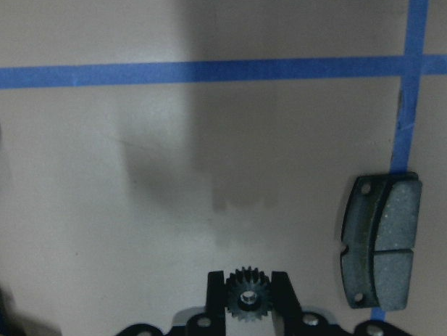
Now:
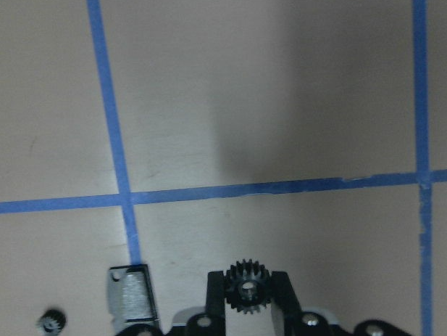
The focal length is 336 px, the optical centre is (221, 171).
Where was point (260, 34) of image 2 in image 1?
out of view
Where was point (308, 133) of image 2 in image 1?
out of view
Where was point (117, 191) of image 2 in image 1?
[403, 52]
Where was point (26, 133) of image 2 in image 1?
out of view
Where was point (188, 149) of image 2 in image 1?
out of view
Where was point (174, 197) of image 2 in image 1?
out of view
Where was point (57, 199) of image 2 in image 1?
[302, 61]
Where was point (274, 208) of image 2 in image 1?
out of view
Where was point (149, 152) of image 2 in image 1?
out of view
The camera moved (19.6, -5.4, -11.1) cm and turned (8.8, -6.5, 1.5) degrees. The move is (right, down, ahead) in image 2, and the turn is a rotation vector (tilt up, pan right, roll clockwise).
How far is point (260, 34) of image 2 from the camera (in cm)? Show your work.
Match in image 1: out of view, so can't triangulate
Depth ≈ 25.3 cm
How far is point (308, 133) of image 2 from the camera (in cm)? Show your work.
Match in image 1: out of view, so can't triangulate
Depth ≈ 26.3 cm
